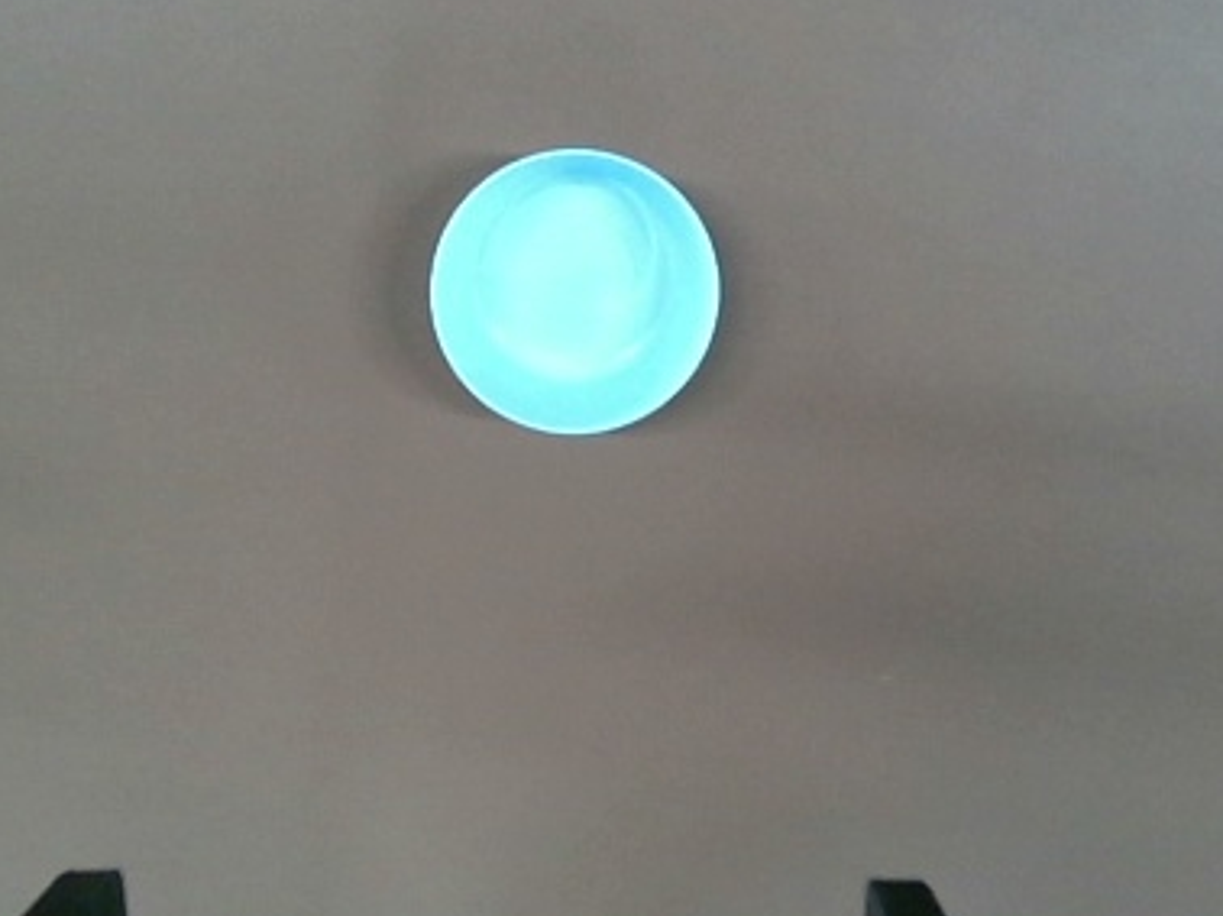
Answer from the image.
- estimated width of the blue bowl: 124 millimeters
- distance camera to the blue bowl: 559 millimeters
